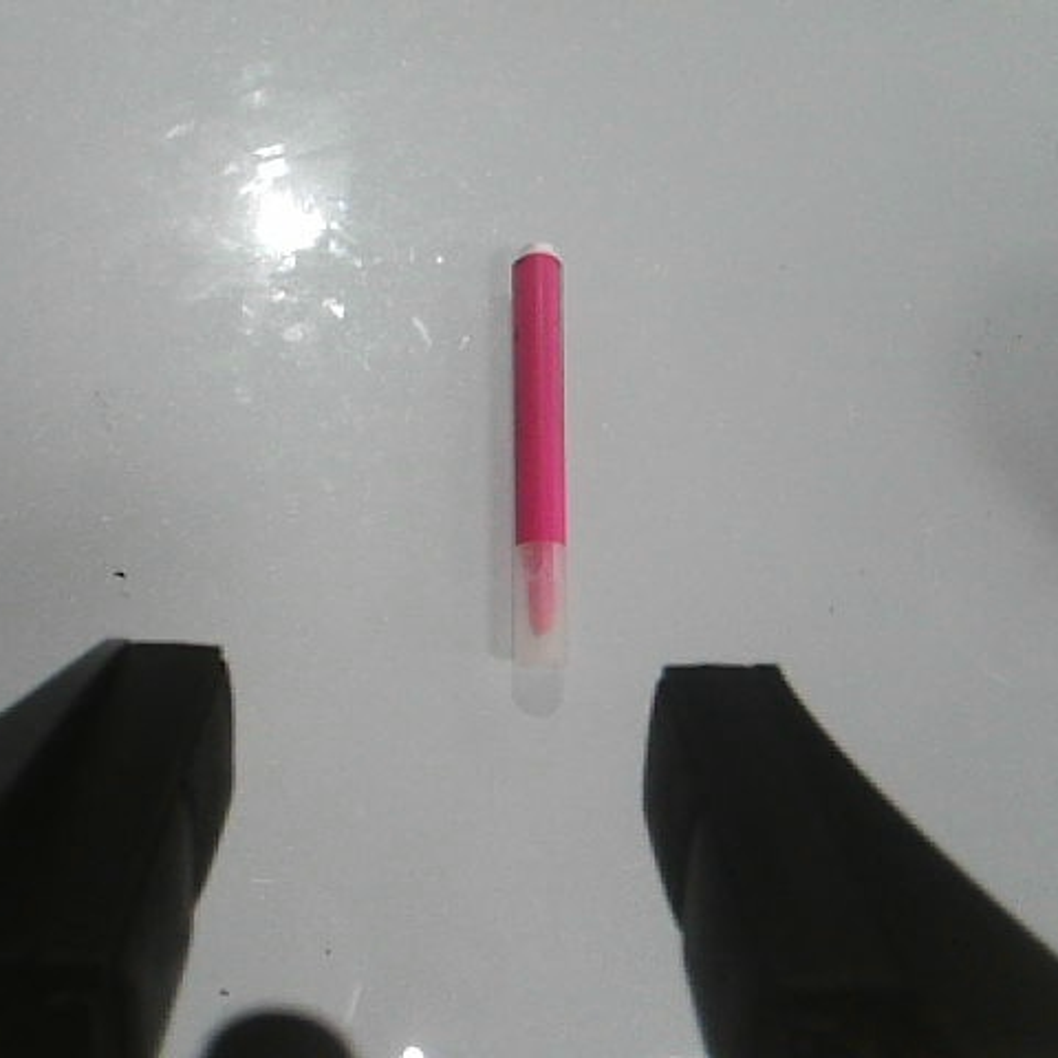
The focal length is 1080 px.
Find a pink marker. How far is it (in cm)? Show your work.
Pixel: (538, 386)
Endpoints: (538, 245), (540, 664)
Size in the image = sqrt((540 - 538)**2 + (664 - 245)**2) = 419 px
Actual size ~ 12.9 cm
Depth = focal length * actual size / size in the image = 1080 * 12.9 / 419 = 33.3 cm
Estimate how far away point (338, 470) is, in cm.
32.5
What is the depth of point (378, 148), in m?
0.358
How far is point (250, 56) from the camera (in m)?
0.361
